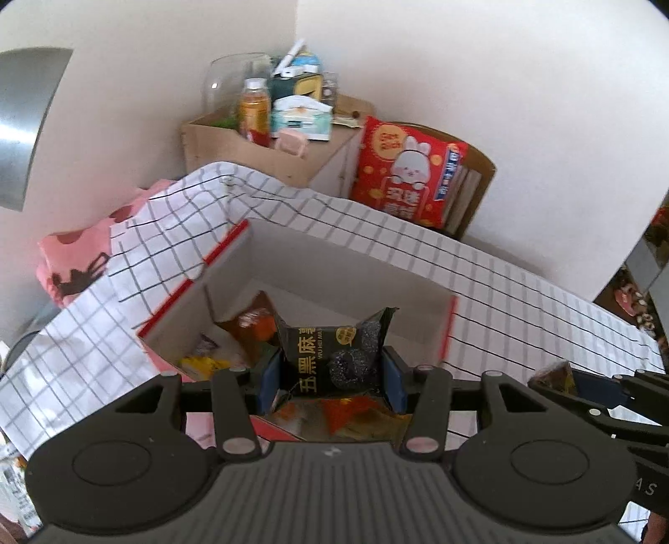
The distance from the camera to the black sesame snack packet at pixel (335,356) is 0.139 m.
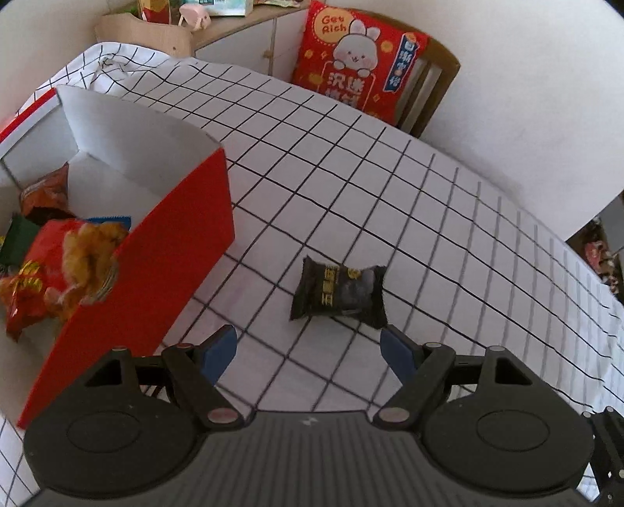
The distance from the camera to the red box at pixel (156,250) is 0.152 m.
